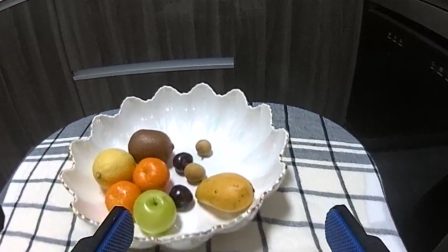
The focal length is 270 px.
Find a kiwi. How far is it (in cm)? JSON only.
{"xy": [147, 142], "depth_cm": 35.1}
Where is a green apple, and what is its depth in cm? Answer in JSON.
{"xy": [154, 208], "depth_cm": 27.2}
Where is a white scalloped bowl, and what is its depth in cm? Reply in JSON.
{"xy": [247, 146], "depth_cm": 38.5}
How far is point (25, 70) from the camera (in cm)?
84.0
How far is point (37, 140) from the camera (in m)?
1.052
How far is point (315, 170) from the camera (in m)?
0.372
